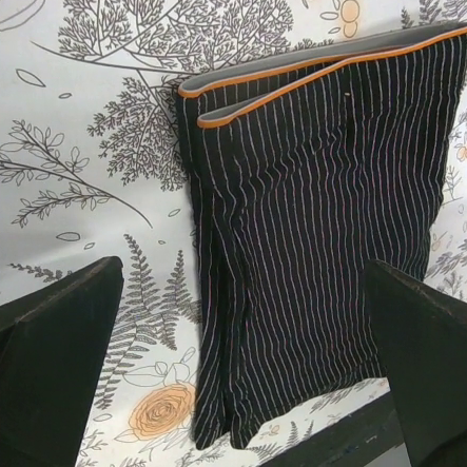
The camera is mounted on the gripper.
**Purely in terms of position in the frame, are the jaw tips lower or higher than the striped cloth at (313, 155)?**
Lower

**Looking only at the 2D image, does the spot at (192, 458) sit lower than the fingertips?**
Yep

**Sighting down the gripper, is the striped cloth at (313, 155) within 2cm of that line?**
Nope

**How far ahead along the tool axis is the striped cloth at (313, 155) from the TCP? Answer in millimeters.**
68mm

